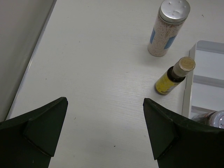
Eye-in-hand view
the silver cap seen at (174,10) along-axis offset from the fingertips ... 20 centimetres.
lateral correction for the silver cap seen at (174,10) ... Right: 13 centimetres.
